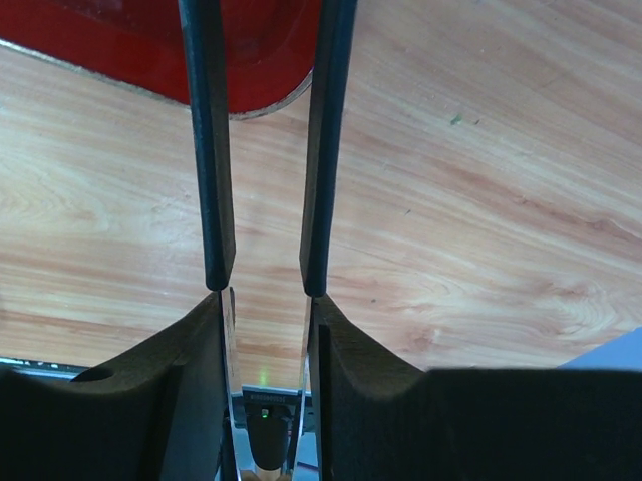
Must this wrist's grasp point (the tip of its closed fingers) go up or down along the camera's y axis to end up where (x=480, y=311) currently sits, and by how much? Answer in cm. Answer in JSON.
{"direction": "down", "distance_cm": 3.0}

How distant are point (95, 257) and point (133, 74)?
124 millimetres

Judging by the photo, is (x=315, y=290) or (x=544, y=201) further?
(x=544, y=201)

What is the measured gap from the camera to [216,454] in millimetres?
108

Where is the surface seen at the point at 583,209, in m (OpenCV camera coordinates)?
(0.137, -0.016, 0.235)

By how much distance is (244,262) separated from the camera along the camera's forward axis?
0.236 metres

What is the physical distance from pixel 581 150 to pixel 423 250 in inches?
3.44

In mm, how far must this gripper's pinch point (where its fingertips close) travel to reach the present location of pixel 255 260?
91

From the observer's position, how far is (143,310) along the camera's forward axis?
0.859 ft

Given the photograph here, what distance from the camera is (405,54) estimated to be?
0.155 meters

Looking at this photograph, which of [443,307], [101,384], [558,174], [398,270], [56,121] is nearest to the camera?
[101,384]

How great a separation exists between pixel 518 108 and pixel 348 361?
0.474 feet

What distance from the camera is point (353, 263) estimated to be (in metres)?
0.248

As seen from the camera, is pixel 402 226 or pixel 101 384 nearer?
pixel 101 384

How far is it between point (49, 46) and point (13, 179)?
0.083 meters

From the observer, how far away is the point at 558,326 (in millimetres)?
340

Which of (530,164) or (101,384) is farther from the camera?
(530,164)

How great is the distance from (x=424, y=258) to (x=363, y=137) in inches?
3.85

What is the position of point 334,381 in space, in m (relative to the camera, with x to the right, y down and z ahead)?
(0.002, 0.022, 0.069)

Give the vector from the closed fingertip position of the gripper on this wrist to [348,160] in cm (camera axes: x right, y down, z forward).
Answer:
(2.9, -5.4, 4.1)

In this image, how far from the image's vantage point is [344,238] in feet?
0.758

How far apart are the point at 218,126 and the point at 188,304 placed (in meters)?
0.174

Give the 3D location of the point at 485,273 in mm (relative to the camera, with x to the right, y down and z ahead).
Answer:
(100, 20, 272)

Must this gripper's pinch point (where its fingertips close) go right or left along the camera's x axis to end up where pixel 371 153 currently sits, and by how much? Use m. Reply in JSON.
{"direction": "right", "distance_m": 0.039}

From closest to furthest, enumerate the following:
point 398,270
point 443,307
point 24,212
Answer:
point 24,212 → point 398,270 → point 443,307

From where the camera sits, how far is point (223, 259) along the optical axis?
124mm

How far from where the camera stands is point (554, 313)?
322 millimetres
